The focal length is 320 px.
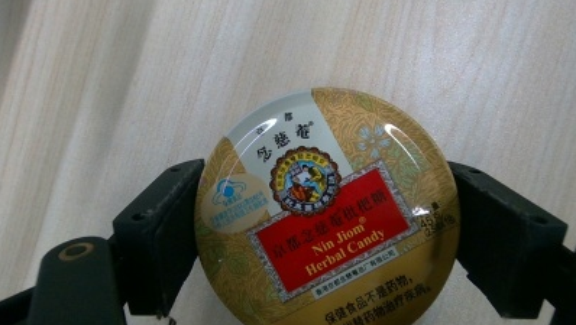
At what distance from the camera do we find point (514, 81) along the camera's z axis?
10.3 cm

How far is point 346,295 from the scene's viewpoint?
0.232 ft

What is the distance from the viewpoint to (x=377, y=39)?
0.10 meters

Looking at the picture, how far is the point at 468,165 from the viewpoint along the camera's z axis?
10.4 cm

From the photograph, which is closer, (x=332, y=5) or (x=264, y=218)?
(x=264, y=218)

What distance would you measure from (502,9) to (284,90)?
78 mm

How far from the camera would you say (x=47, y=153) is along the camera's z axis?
0.11 m

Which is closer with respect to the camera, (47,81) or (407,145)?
(407,145)

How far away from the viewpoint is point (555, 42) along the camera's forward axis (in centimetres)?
10.2

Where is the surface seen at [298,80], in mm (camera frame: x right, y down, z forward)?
(4, -28, 107)

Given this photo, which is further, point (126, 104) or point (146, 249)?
point (126, 104)

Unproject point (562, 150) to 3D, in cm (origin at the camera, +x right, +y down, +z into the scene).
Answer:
(9.1, -0.4, 10.3)

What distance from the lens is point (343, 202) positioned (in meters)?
0.07

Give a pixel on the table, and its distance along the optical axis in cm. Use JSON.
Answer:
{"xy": [130, 71], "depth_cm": 10.9}

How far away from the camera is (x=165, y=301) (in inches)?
2.77

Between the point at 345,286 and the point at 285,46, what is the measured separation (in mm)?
78

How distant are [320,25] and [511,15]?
64mm

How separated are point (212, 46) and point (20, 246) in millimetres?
97
